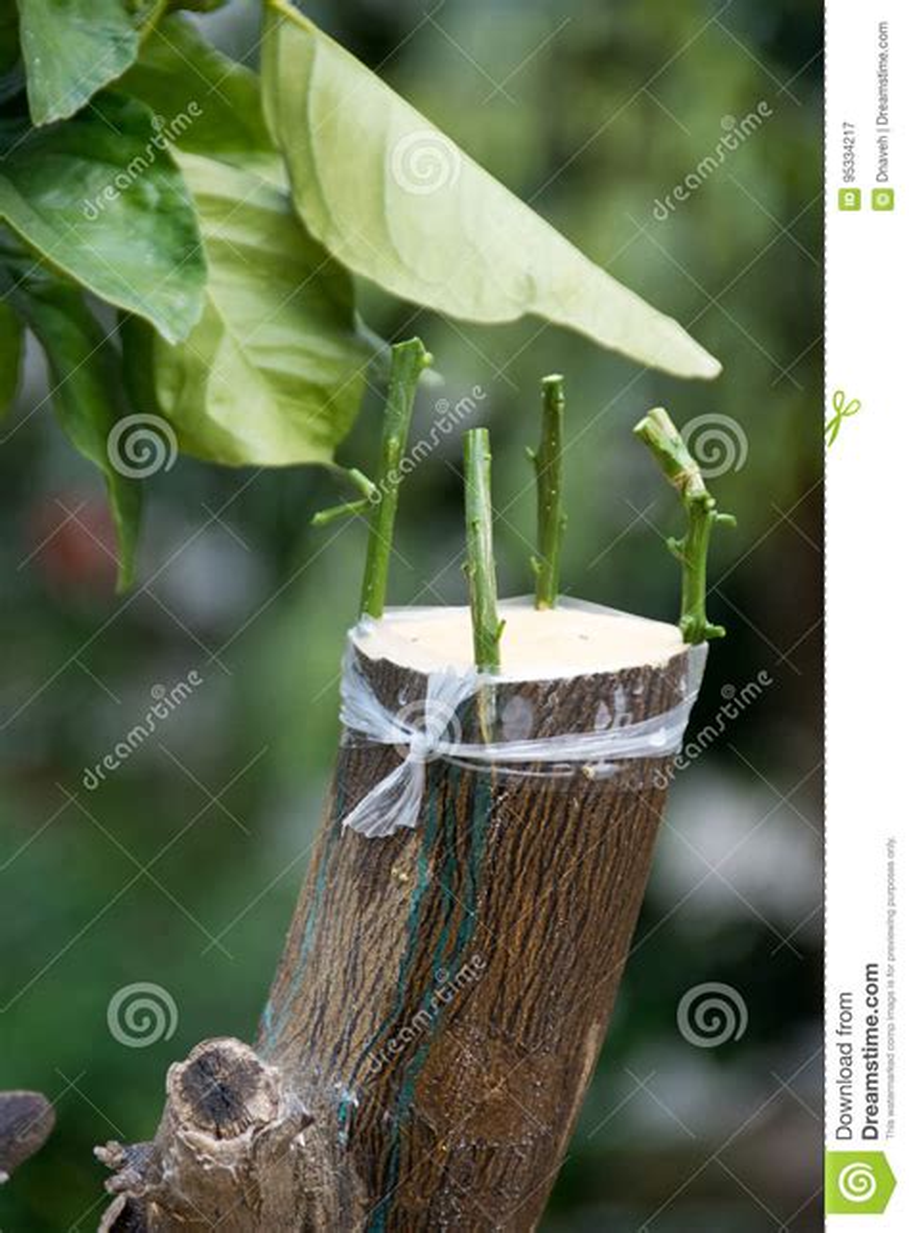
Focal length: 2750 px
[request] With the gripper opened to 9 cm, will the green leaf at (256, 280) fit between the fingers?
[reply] Yes.
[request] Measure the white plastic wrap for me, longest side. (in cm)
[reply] 7.4 cm.
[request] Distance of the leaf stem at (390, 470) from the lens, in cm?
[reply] 63.0 cm.
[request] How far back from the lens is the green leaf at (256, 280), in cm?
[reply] 68.3 cm.
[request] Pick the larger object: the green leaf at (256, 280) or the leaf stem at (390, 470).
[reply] The green leaf.
